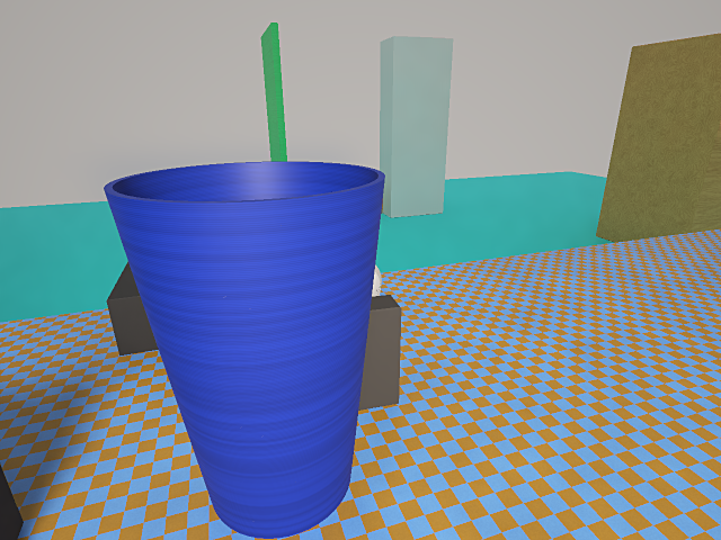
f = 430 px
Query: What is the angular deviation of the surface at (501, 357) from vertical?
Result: 90°
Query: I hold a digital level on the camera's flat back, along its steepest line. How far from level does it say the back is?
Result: 69°
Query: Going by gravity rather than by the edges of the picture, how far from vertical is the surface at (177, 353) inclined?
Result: 6°
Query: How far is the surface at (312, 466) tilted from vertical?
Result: 6°
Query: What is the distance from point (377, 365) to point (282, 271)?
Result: 5 inches
